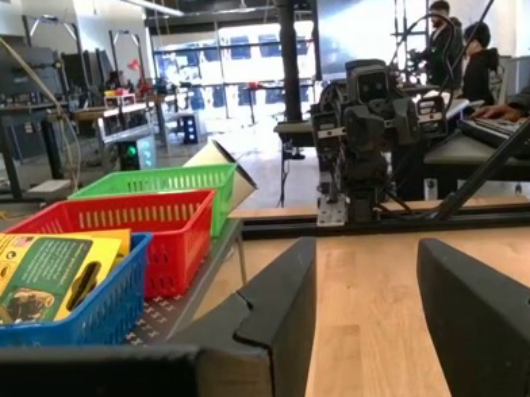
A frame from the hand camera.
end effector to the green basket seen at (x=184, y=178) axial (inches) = 14.9
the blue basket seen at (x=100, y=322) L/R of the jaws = left
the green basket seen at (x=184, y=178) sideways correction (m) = 0.178 left
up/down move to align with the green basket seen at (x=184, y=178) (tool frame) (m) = 0.121 down
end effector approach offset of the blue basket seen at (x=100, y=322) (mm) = 106
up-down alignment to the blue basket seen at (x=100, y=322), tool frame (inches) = 4.2 down
